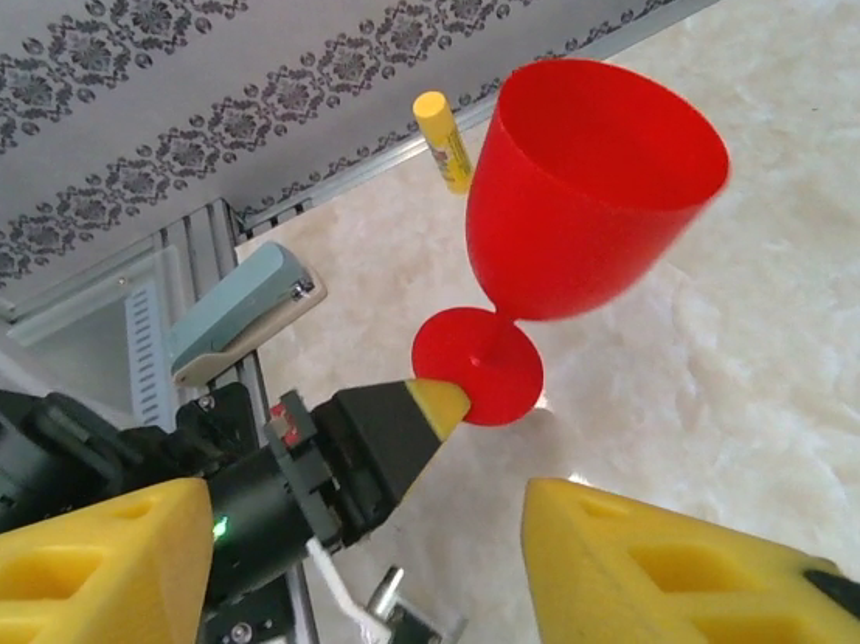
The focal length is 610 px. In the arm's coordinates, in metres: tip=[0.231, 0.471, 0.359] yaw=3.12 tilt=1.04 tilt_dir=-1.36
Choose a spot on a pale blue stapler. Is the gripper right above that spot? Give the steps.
Pale blue stapler: at (272, 287)
Spot straight below the gripper: (575, 611)
Error right in the image ≈ -0.194 m
Error up in the image ≈ 0.239 m
Image right, in the arm's axes = (cos(yaw), sin(yaw)) = (cos(3.12), sin(3.12)) = (-1.000, 0.022)
Image up, in the arm's axes = (-sin(yaw), cos(yaw)) = (-0.022, -1.000)
Move = error right × image right + error up × image up = -0.194 × (-1.000, 0.022) + 0.239 × (-0.022, -1.000) = (0.189, -0.243) m
New position = tip + move = (0.231, 0.471) + (0.189, -0.243) = (0.420, 0.228) m
Distance to move = √(0.189² + (-0.243)²) = 0.308 m
Lined up (within 0.02 m)? 0.308 ≥ 0.02, so no
